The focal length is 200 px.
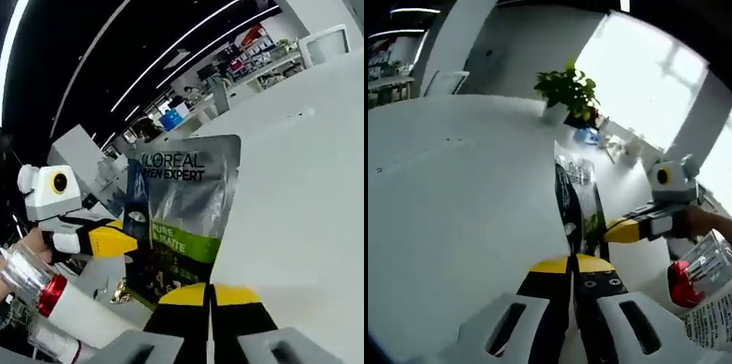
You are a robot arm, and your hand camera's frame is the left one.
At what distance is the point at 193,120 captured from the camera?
115.06 inches

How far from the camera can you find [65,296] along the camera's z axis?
0.109 meters

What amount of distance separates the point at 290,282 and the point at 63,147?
15.939 feet

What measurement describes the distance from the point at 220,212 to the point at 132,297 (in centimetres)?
23.9

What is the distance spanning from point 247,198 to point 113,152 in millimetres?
5685

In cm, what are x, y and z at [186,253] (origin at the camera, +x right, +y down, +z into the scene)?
(0.2, 4.6, 12.2)

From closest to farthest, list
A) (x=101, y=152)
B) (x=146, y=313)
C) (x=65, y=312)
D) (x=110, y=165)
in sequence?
(x=65, y=312)
(x=146, y=313)
(x=110, y=165)
(x=101, y=152)

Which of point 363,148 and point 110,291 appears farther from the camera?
point 110,291

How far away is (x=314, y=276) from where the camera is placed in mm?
110

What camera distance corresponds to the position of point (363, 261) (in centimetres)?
8.6

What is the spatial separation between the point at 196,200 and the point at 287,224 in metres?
0.111

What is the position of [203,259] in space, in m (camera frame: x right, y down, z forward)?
(0.012, 0.047, 0.113)

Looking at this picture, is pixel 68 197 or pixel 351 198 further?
pixel 68 197

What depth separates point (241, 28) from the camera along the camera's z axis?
3.950 metres

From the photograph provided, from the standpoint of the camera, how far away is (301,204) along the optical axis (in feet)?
0.579

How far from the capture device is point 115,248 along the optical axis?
0.557 ft

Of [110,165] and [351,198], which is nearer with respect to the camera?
[351,198]

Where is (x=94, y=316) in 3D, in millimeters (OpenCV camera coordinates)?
(-72, 101, 116)

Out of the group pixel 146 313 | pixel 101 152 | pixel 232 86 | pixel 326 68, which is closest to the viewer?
pixel 146 313

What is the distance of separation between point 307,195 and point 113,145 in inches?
229.08

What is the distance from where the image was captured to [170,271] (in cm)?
13.4

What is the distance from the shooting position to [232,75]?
4263 millimetres

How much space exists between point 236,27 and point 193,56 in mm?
1495
